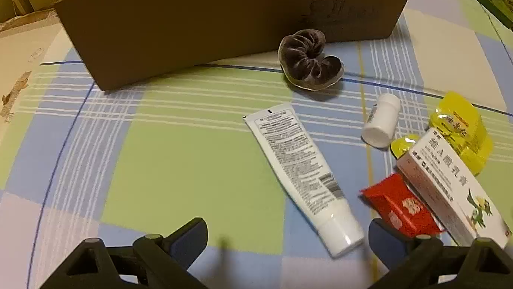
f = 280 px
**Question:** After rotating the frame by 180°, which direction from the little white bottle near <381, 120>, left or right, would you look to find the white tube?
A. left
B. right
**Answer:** B

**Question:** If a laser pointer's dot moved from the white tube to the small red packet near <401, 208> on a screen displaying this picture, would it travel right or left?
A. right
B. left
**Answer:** A

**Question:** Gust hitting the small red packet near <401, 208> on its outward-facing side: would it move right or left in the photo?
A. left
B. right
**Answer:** A

